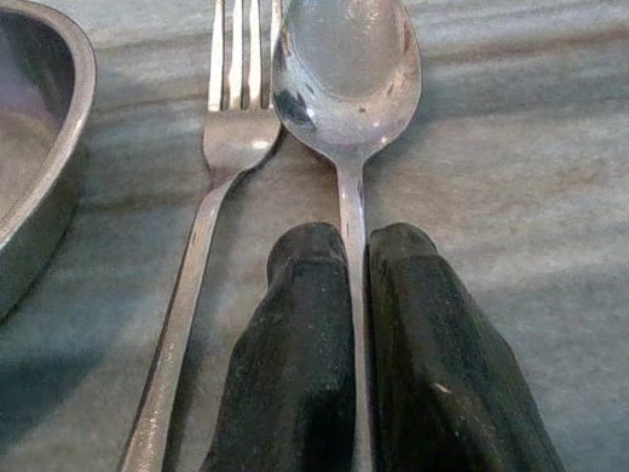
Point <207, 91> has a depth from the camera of 5.7 in.
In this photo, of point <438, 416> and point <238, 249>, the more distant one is point <238, 249>.
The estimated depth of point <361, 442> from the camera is 3.1 in.
